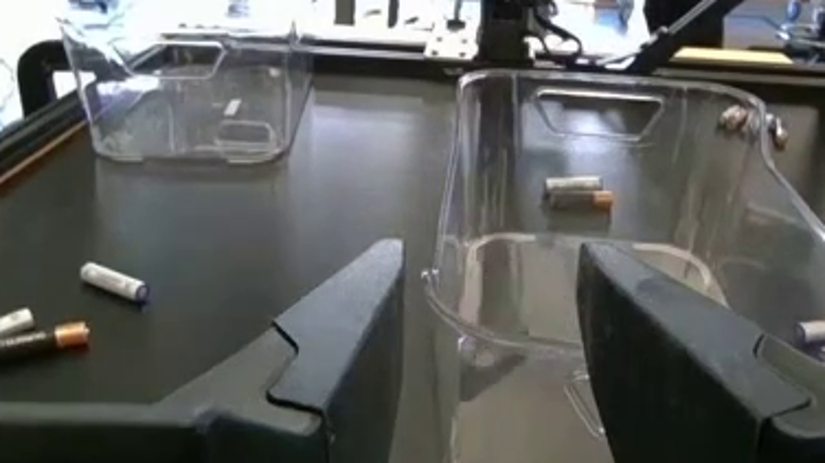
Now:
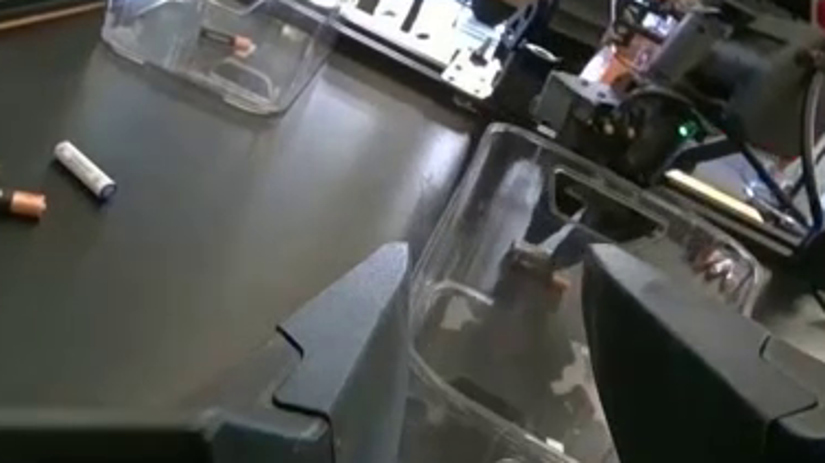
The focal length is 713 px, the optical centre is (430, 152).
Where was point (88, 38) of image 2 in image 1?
[87, 158]
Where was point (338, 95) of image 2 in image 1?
[336, 113]
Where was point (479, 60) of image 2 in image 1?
[456, 24]
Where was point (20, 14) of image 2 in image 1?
[15, 161]
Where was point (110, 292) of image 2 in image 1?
[177, 383]
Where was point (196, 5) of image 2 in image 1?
[174, 86]
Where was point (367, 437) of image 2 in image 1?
on the gripper
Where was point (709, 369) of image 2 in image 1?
on the gripper
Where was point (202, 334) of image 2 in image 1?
hidden
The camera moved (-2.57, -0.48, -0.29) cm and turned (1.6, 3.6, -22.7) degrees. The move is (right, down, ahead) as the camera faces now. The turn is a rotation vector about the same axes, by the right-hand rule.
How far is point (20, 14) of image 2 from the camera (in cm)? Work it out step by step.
In image 1: (15, 161)
Lens distortion: small
With the camera's turn undone = (15, 161) rotated by (-1.6, -3.6, 22.7) degrees = (-19, 5)
Shift in x = -19 - 20 = -39 px
Pixels from centre = -19 - 430 = -449 px
Depth = (focal length · move right - pixels from centre · move ahead) / shift = (713 · (-2.57) - (-449) · (-0.29)) / (-39) = (-1832.41 - 130.21) / (-39) = -1962.62 / (-39) = 50.3 cm
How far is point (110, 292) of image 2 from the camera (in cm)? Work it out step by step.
In image 1: (177, 383)
Lens distortion: small
With the camera's turn undone = (177, 383) rotated by (-1.6, -3.6, 22.7) degrees = (47, 282)
Shift in x = 47 - 110 = -63 px
Pixels from centre = 47 - 430 = -383 px
Depth = (focal length · move right - pixels from centre · move ahead) / shift = (713 · (-2.57) - (-383) · (-0.29)) / (-63) = (-1832.41 - 111.07) / (-63) = -1943.48 / (-63) = 30.8 cm
